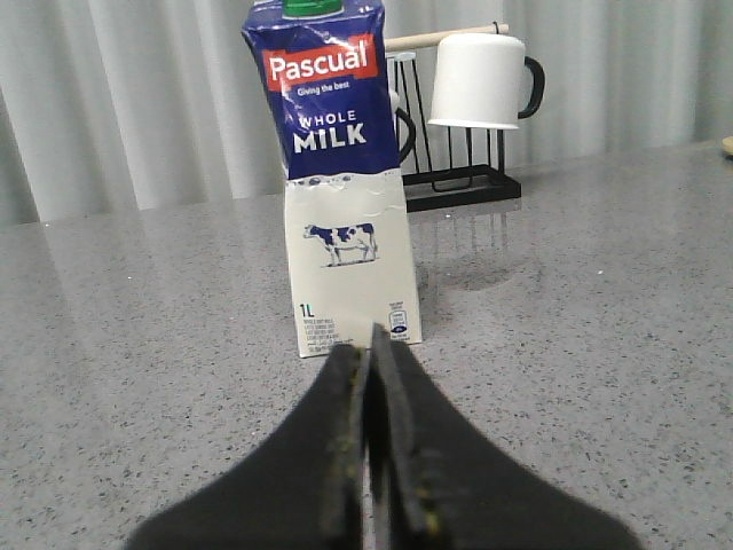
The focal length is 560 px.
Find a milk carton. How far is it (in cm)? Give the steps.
Position in the image: (340, 185)
Endpoints: (287, 178), (400, 165)
Apparent span = √((400 − 287)² + (178 − 165)²) = 114 px
Actual span ≈ 6.0 cm
Distance = focal length × actual span ÷ apparent span = 560 × 6.0 ÷ 114 = 29.5 cm
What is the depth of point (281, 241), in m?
0.569
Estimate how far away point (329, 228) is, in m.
0.302
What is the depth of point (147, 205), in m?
0.762
